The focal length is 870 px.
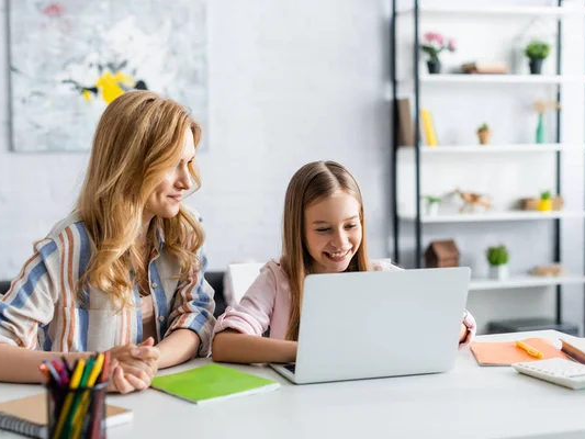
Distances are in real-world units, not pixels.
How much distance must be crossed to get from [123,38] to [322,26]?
35.2 inches

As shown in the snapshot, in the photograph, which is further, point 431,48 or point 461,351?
point 431,48

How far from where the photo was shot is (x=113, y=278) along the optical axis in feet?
5.50

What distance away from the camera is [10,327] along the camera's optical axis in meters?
1.58

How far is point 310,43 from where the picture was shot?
12.8ft

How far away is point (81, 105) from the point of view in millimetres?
3544

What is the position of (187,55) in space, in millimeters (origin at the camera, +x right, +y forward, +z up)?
(-445, 3677, 693)

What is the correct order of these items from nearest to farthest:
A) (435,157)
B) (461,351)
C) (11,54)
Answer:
(461,351) < (11,54) < (435,157)

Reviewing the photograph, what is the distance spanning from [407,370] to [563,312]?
10.2ft

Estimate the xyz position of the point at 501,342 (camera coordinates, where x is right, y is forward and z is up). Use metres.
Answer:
(0.43, 1.82, -0.26)

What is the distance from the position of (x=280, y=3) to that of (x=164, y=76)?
0.62m

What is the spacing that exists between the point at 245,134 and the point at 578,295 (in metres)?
1.91

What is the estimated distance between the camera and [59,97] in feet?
11.6

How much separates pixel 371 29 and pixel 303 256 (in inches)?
89.6

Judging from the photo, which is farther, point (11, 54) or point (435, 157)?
point (435, 157)

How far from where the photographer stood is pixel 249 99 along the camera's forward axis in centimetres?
381

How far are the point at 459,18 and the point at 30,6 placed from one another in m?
1.91

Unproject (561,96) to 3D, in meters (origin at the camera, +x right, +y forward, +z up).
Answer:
(1.31, 4.26, 0.60)

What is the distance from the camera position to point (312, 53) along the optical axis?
153 inches

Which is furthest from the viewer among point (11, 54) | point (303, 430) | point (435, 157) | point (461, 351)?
point (435, 157)

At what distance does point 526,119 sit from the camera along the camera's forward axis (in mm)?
4210

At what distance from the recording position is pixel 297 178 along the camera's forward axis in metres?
1.93

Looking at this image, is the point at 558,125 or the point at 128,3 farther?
the point at 558,125
